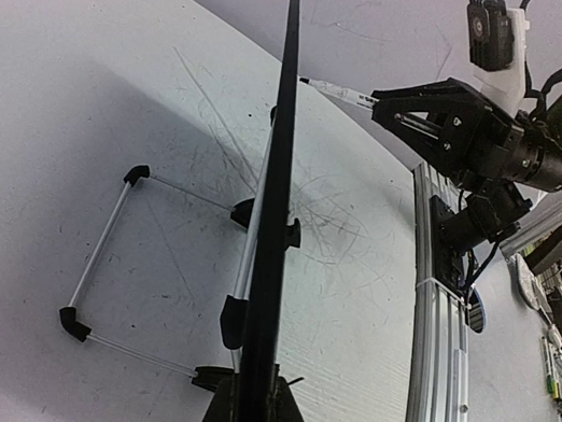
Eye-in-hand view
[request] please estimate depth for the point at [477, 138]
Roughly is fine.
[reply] ~24 centimetres.
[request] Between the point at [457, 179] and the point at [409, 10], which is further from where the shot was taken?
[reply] The point at [409, 10].
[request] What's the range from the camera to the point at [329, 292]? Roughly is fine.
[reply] ~37 centimetres.
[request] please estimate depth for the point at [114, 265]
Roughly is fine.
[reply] ~25 centimetres.
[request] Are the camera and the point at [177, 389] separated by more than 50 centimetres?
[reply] Nope.
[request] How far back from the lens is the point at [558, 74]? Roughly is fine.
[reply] ~24 centimetres.
